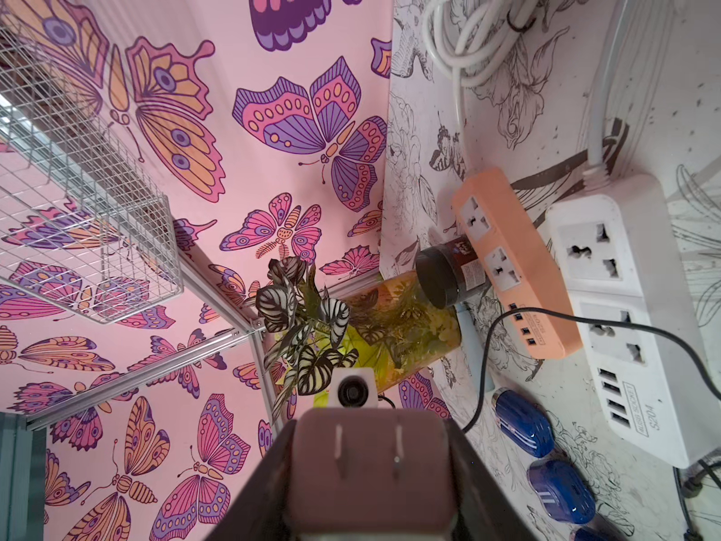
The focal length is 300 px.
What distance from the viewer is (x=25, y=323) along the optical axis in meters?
0.56

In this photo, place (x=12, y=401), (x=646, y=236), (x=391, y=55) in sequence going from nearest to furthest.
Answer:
1. (x=646, y=236)
2. (x=391, y=55)
3. (x=12, y=401)

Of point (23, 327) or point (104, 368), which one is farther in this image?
point (104, 368)

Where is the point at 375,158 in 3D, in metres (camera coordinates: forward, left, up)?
(0.561, -0.028, 0.195)

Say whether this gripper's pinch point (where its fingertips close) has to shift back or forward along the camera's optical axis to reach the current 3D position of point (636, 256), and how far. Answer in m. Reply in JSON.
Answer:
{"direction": "forward", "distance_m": 0.059}

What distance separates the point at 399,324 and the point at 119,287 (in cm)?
51.4

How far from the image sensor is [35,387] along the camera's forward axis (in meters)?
0.72

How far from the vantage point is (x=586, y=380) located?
0.26 meters

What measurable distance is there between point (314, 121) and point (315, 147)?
0.146 feet

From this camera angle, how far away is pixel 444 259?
333mm

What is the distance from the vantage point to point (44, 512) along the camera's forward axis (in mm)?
737

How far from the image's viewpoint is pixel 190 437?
78.9cm

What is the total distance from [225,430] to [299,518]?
863 mm

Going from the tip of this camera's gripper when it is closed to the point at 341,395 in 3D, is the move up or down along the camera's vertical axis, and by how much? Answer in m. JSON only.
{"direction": "down", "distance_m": 0.034}

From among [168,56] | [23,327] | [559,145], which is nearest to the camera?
[559,145]

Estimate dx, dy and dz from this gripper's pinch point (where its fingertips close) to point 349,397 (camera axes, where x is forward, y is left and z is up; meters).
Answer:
(0.124, 0.012, -0.036)

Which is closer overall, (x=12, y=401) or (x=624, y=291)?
(x=624, y=291)

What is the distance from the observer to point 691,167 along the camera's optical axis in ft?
0.47

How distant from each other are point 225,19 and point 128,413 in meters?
0.90

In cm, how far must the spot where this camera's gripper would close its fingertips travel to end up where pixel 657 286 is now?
17.3

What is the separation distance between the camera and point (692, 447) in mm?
166

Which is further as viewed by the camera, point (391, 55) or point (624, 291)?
point (391, 55)

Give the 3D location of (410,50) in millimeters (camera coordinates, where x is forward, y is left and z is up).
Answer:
(331, -56, 227)

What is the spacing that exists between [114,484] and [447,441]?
1.01 meters

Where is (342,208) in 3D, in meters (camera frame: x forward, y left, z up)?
(0.645, 0.038, 0.124)

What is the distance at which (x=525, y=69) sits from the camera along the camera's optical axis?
208mm

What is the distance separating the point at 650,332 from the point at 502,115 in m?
0.17
